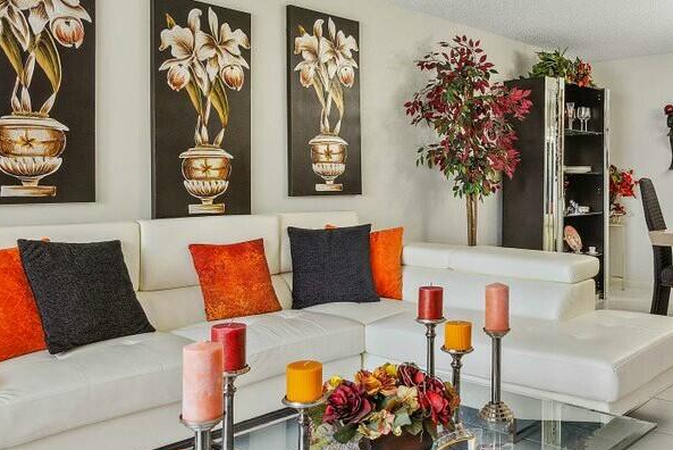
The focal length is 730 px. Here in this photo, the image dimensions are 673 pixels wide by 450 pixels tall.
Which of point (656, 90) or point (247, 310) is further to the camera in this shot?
point (656, 90)

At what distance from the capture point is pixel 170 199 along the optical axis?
3963mm

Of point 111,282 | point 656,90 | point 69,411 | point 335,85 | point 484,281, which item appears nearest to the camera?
point 69,411

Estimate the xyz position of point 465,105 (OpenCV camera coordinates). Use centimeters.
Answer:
(91, -84, 498)

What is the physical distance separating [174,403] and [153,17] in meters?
1.96

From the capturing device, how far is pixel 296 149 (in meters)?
4.52

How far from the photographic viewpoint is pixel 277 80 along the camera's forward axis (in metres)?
4.41

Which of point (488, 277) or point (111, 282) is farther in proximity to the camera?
point (488, 277)

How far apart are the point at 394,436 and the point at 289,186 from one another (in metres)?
2.66

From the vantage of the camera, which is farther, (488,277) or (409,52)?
(409,52)

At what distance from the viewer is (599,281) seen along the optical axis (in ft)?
20.8

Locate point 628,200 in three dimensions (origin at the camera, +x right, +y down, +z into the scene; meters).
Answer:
(2.94, -0.24, 7.01)

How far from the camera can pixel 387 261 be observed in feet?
14.0

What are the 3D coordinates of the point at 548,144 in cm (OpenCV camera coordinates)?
(172, -64, 569)

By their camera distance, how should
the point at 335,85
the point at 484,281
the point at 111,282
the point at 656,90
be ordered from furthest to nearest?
the point at 656,90 → the point at 335,85 → the point at 484,281 → the point at 111,282

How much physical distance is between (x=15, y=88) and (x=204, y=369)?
2294 millimetres

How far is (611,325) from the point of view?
11.0 ft

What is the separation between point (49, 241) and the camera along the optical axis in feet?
10.6

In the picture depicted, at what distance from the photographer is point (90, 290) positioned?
3.19 metres

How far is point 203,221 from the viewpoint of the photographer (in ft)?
12.7

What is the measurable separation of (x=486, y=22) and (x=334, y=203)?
1982 millimetres

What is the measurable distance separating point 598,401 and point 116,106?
2.63m

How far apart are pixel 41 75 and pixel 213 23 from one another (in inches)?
38.0
